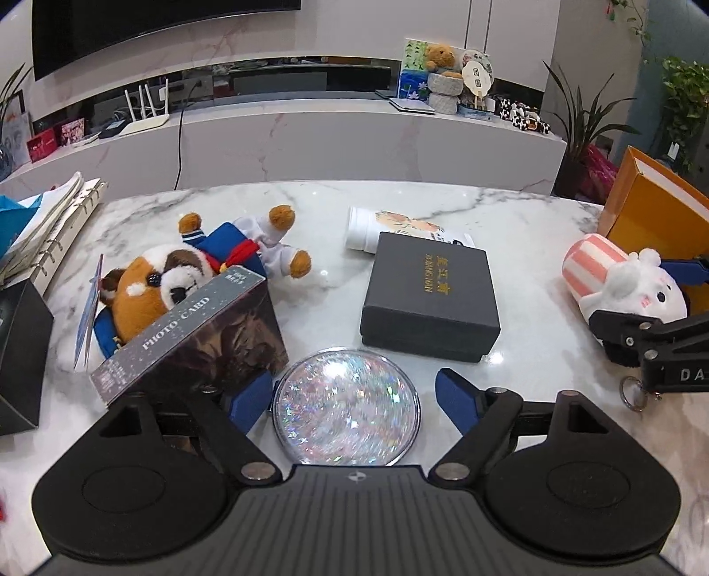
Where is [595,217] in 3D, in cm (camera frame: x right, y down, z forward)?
(33.3, -10.7, 36.1)

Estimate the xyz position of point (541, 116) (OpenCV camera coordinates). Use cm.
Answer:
(95.5, -91.1, 131.4)

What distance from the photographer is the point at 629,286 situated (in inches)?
6.35

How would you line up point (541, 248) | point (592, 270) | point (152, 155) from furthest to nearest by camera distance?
point (152, 155) → point (541, 248) → point (592, 270)

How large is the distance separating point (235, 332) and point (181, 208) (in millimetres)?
237

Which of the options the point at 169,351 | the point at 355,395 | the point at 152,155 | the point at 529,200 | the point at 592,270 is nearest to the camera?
the point at 169,351

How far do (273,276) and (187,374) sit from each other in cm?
8.9

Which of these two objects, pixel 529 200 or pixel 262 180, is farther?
pixel 262 180

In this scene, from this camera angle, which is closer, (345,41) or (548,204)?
(548,204)

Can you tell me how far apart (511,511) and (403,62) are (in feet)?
4.77

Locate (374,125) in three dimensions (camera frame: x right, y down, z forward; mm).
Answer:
(67, -602, 1067)

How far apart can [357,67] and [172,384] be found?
140.6 centimetres

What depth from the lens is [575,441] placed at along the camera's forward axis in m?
0.06

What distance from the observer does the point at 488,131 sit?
112.3 cm

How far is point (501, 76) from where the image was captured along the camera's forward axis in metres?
1.17

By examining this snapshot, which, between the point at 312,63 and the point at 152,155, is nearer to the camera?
the point at 152,155

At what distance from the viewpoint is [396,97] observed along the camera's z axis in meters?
1.21

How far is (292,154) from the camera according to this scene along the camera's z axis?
3.604 ft

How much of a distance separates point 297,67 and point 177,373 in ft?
4.50

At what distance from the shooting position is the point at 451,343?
176 millimetres

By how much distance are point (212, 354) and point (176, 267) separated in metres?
0.05

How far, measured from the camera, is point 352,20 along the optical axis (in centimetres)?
95.9

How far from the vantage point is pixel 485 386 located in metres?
0.18
